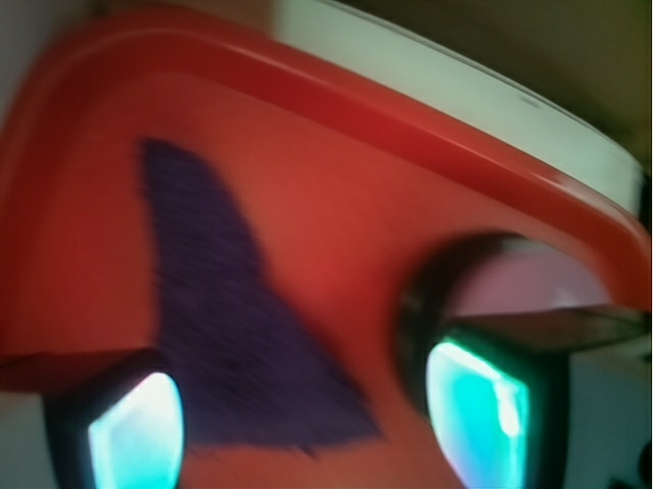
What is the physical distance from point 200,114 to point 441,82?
0.354ft

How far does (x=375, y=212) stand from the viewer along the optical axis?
136mm

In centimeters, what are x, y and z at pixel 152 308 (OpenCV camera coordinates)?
(-5.7, 2.1, 12.0)

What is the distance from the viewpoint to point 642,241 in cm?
14.6

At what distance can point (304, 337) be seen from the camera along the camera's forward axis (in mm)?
129

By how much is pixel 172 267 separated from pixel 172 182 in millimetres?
31

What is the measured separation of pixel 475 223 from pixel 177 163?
12.4 cm

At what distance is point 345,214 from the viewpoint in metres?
0.13

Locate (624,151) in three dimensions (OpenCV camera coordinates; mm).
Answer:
(174, -54, 167)

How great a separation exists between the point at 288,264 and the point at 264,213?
0.02 metres

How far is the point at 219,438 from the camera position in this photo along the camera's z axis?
4.80 inches

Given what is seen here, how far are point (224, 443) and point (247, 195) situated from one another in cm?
9.4

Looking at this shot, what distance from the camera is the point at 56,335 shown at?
114 mm

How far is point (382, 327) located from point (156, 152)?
0.360ft

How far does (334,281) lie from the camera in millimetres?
132

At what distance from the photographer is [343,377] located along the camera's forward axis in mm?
131

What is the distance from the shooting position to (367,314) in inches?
5.26

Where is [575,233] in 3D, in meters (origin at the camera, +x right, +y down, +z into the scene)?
(0.127, -0.007, 0.152)
